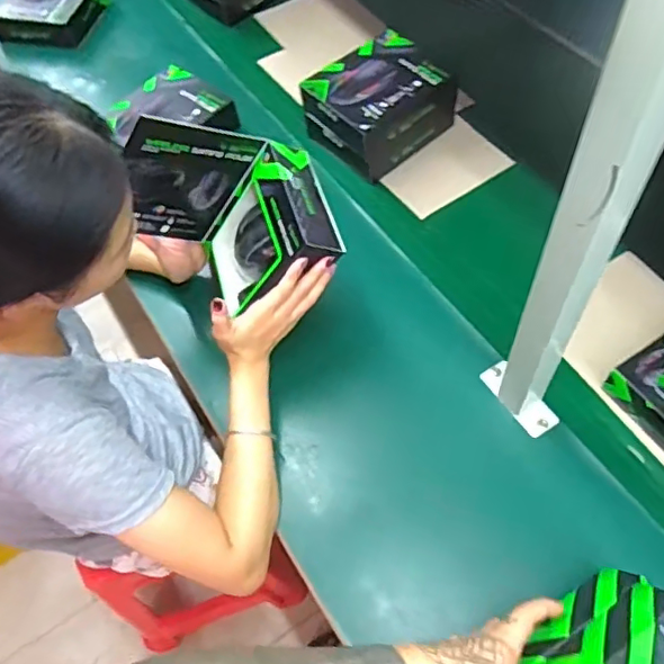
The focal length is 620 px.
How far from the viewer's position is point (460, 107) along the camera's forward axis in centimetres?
103.6

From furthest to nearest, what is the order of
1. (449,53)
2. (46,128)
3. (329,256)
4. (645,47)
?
(449,53), (329,256), (46,128), (645,47)

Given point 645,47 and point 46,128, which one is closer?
point 645,47

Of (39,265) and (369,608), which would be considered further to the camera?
(369,608)

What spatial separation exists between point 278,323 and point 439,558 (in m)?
0.325

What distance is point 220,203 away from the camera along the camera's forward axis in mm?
760

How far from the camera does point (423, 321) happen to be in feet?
2.582

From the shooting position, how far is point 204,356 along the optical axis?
2.791 feet

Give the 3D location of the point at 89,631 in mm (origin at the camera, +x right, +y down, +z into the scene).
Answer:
(-517, 639, 1330)

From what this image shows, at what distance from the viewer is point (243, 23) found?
1.169 m

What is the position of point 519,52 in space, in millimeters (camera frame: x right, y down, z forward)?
(378, -563, 1258)

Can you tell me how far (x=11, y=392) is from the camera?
1.856ft

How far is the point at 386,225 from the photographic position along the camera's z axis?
91.2 centimetres

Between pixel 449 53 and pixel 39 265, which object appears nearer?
pixel 39 265

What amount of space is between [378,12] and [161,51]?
0.446 m

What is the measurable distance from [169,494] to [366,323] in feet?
1.058

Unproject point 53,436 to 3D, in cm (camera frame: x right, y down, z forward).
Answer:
(-24.9, 9.3, 55.8)

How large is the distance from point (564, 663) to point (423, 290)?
439 mm

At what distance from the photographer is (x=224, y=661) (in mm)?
400

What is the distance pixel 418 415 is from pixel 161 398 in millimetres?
387

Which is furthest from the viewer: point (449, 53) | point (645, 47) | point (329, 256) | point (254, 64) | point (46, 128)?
point (449, 53)

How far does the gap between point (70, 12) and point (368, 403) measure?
3.109 feet

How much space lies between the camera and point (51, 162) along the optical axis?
0.452 metres
